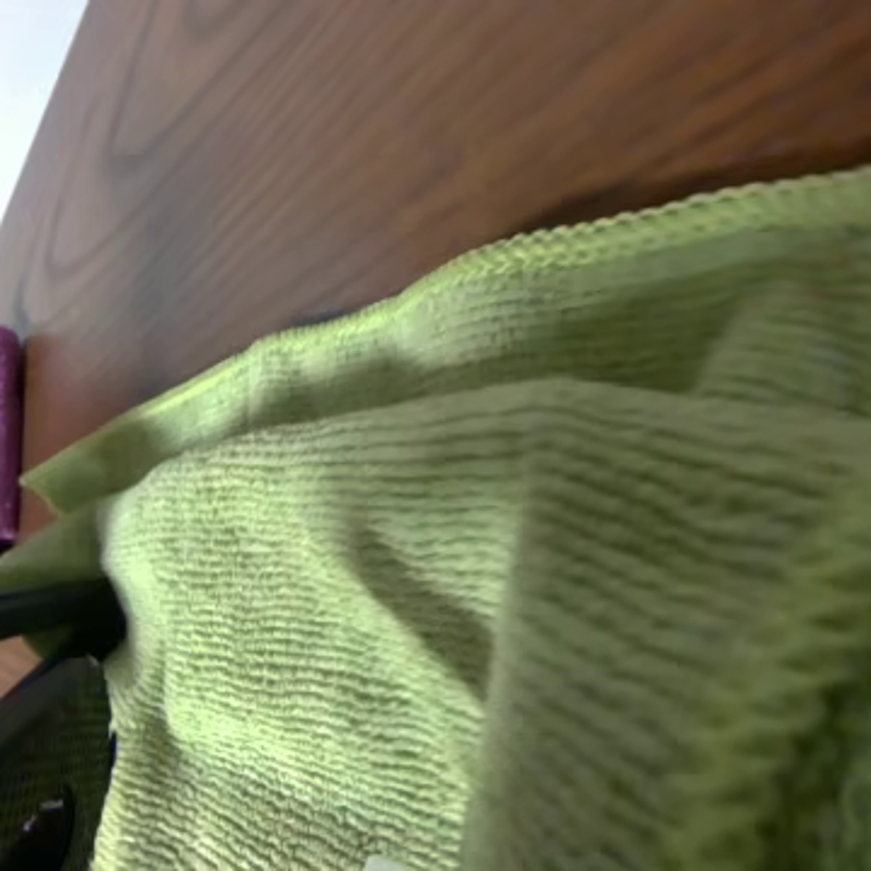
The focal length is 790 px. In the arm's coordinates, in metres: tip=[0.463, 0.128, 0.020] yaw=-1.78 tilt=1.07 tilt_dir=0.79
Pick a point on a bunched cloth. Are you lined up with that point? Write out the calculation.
Bunched cloth: at (564, 506)
Where the gripper would land, going straight down: (445, 704)
Gap right in the picture ≈ 0.025 m
Gap up in the picture ≈ 0.027 m
Picture right, in the arm's axes = (cos(yaw), sin(yaw)) = (cos(-1.78), sin(-1.78)) = (-0.208, -0.978)
Picture up, in the arm's axes = (-sin(yaw), cos(yaw)) = (0.978, -0.208)
Move = gap right * picture right + gap up * picture up = 0.025 * (-0.208, -0.978) + 0.027 * (0.978, -0.208) = (0.021, -0.030) m
New position = tip + move = (0.463, 0.128) + (0.021, -0.030) = (0.484, 0.098) m
Length of the move = sqrt(0.021^2 + (-0.030)^2) = 0.037 m
Lined up (within 0.02 m)? 0.037 >= 0.02, so no
